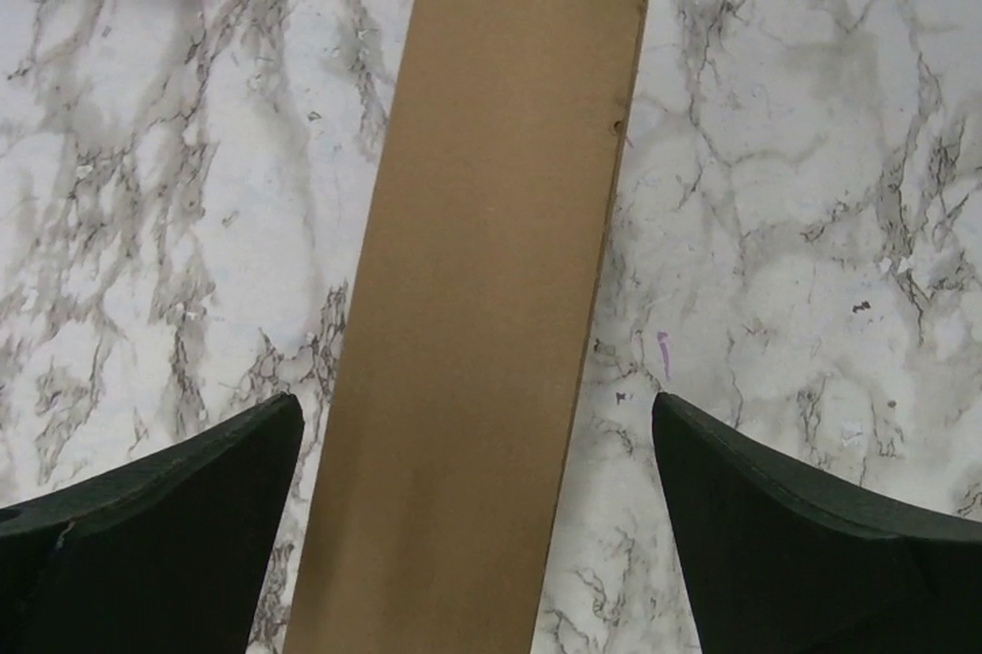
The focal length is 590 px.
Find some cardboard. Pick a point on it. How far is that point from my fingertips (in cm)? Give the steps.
Where the fingertips would meet: pixel (474, 409), depth: about 14.9 cm
Cardboard: pixel (452, 414), depth: about 14.6 cm
Forward = object depth - fingertip depth = 14.6 - 14.9 = -0.3 cm
Right of the fingertips: about -0.5 cm
Down from the fingertips: about 0.1 cm
Distance = sqrt(forward^2 + right^2 + down^2) = sqrt((-0.3)^2 + (-0.5)^2 + 0.1^2) = 0.6 cm
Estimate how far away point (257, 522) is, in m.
0.122
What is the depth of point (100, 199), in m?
0.362
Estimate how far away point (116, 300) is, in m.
0.356
